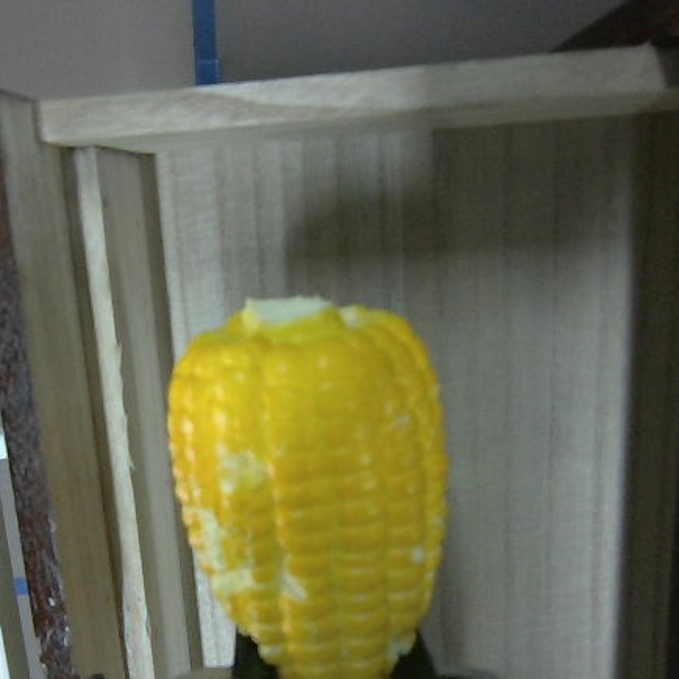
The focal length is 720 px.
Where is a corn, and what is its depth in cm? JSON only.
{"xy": [303, 422], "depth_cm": 11.0}
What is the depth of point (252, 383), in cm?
11.3
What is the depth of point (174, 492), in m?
0.233
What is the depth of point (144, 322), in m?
0.211
